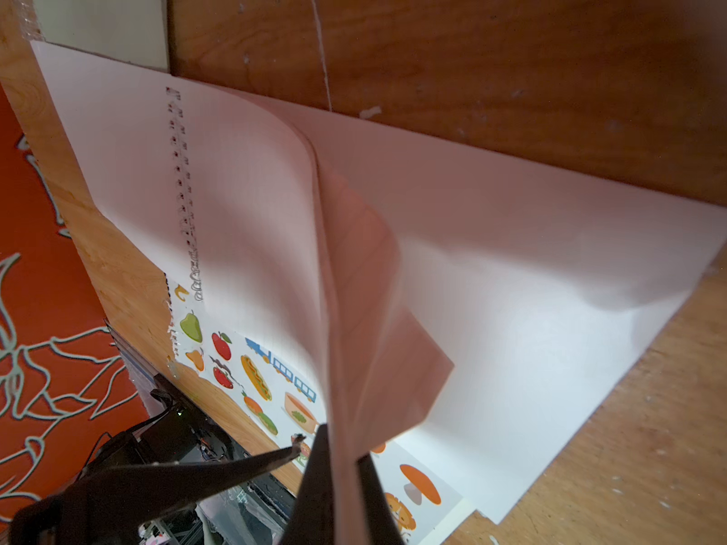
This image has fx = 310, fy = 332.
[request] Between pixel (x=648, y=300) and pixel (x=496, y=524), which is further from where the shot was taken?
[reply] Pixel (x=496, y=524).
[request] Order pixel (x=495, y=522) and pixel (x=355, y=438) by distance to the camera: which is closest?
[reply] Pixel (x=355, y=438).
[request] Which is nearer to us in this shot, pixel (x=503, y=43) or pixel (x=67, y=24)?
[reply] Pixel (x=503, y=43).
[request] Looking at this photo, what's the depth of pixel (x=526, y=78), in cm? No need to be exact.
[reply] 9 cm.
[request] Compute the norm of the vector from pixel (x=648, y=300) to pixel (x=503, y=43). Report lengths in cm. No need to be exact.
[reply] 8 cm.
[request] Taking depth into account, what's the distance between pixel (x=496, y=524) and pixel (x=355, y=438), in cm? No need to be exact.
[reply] 14 cm.
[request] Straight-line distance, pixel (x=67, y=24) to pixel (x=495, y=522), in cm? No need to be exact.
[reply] 42 cm.
